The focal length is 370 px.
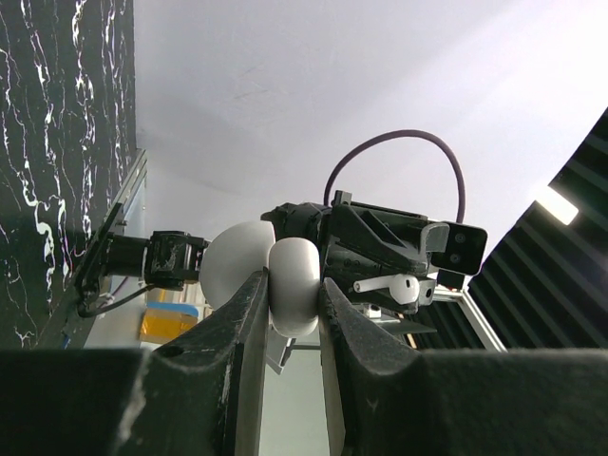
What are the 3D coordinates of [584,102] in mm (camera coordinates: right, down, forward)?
(613, -274, 783)

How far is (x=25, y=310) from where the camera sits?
33.9 centimetres

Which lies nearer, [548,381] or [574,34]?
[548,381]

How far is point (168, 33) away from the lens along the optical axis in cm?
63.3

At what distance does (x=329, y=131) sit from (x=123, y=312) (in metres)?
0.567

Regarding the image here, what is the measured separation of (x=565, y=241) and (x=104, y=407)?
2634 mm

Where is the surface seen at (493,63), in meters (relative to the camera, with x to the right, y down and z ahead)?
(0.382, -0.326, 0.716)

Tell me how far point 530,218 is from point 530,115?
1843 mm

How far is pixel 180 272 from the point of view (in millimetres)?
542

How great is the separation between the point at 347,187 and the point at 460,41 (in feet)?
1.184

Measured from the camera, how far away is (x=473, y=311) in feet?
3.373

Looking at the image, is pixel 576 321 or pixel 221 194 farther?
pixel 576 321

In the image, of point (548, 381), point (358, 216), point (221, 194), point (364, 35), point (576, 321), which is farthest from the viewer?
point (576, 321)

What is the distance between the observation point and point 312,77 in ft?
2.312

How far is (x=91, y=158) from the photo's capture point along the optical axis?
0.470 meters

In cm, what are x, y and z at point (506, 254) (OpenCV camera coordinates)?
(142.1, 15.9, 250.2)

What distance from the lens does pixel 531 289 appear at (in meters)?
2.264

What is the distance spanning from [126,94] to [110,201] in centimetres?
17.8

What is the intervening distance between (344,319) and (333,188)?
30.26 inches

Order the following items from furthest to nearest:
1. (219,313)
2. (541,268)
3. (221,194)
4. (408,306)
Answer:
(541,268) > (221,194) > (408,306) > (219,313)

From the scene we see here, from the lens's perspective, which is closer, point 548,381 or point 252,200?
point 548,381

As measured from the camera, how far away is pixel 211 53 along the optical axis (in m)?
0.662

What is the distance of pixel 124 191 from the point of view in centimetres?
65.4
